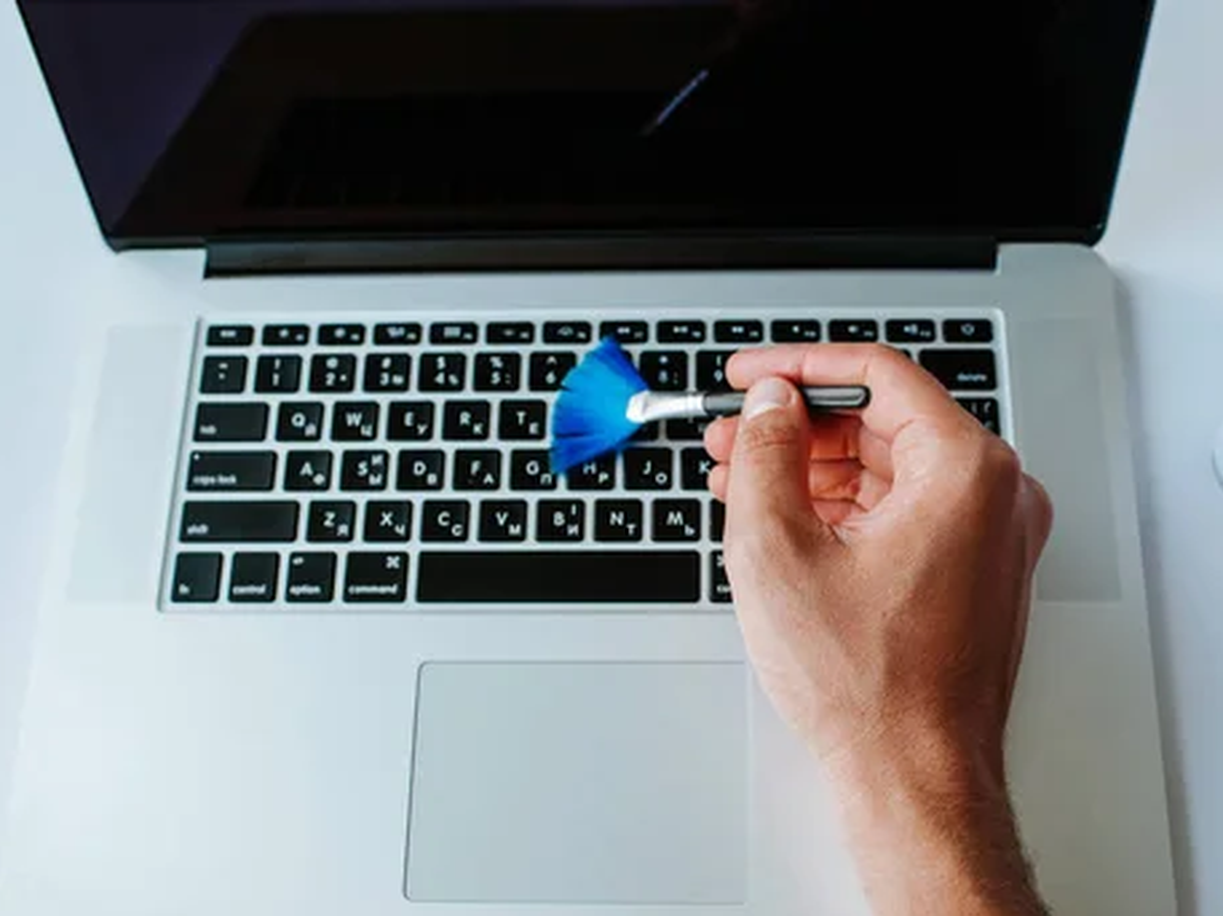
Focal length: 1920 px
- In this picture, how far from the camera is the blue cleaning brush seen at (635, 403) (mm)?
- Roughly 633 millimeters from the viewpoint.
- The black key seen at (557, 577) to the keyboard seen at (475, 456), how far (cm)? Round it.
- Close to 5 centimeters.
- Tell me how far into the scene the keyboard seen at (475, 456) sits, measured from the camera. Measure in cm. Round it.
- It's 64 centimeters away.
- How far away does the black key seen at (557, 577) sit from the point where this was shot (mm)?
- About 630 millimeters.
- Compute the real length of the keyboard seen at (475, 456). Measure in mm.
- 278 millimeters.
